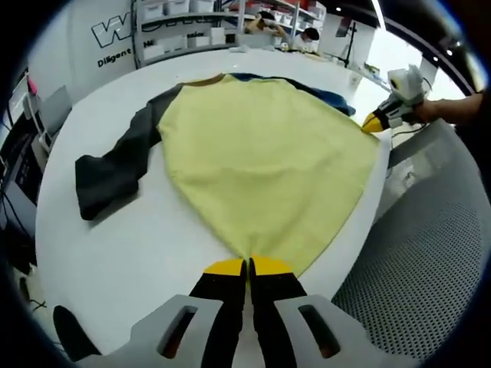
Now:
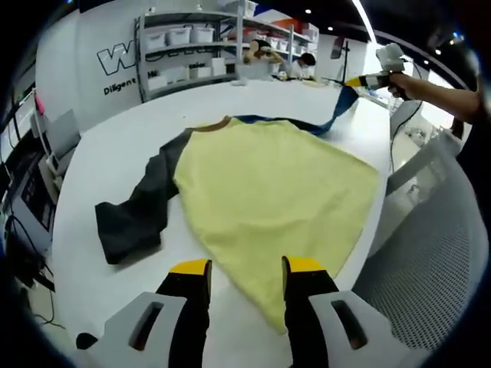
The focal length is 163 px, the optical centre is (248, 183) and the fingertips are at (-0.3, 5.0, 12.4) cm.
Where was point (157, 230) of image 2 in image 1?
[135, 177]
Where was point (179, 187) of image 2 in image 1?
[161, 133]
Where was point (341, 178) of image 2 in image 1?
[338, 137]
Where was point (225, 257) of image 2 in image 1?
[201, 199]
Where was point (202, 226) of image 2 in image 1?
[179, 168]
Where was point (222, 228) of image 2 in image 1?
[203, 171]
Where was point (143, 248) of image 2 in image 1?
[120, 198]
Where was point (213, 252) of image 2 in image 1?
[187, 193]
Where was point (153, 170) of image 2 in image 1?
[138, 122]
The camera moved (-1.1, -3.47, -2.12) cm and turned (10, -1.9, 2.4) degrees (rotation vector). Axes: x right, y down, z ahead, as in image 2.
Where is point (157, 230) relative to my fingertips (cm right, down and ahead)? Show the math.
Same point in image 1: (135, 177)
Lens distortion: too large to triangulate
Estimated depth ~ 18.1 cm
Right of the camera ~ -11.8 cm
Down from the camera ~ 6.0 cm
Offset = (right, down, depth) - fingertips = (-11.8, 6.0, 18.1) - (-0.3, 5.0, 12.4) = (-11.5, 1.0, 5.7) cm
If I closed now, would that point be between the fingertips? no
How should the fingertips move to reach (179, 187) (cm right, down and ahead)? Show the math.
Same point in image 1: (161, 133)
Lens distortion: too large to triangulate
Estimated depth ~ 23.4 cm
Right of the camera ~ -10.6 cm
Down from the camera ~ 0.6 cm
Offset = (right, down, depth) - fingertips = (-10.6, 0.6, 23.4) - (-0.3, 5.0, 12.4) = (-10.3, -4.4, 11.0) cm
If I closed now, would that point be between the fingertips? no
